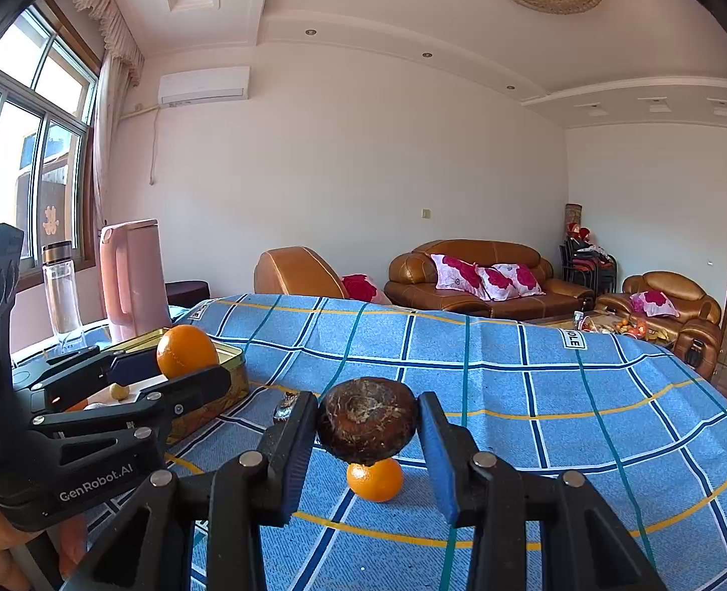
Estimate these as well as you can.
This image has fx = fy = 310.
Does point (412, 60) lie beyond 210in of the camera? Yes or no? no
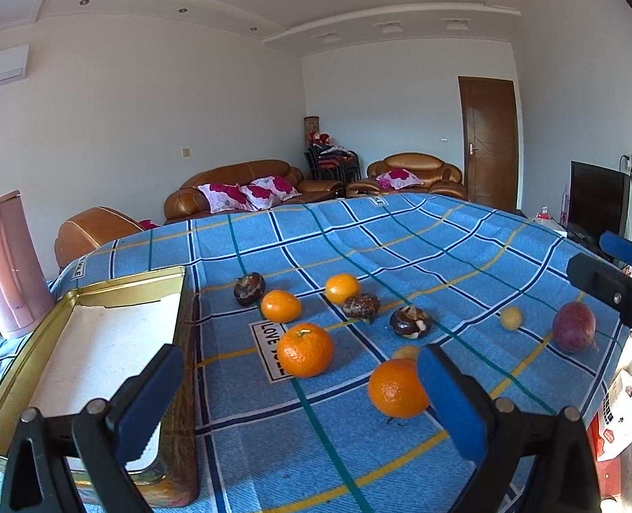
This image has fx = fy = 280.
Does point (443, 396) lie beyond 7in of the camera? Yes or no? no
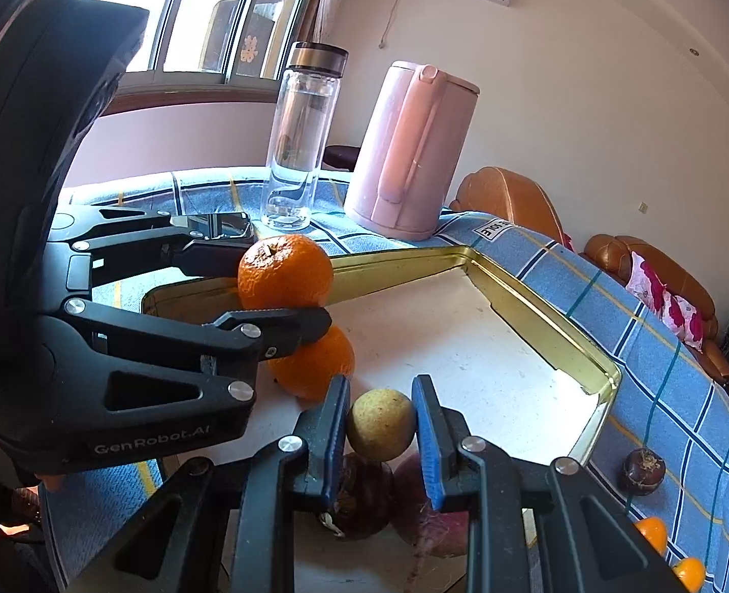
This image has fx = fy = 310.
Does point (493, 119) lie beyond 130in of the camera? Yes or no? no
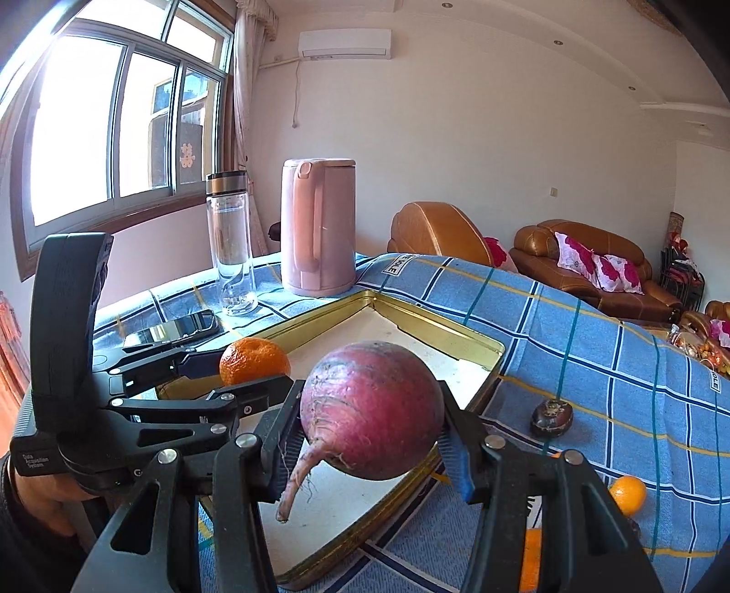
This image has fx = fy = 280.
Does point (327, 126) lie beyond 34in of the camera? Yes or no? yes
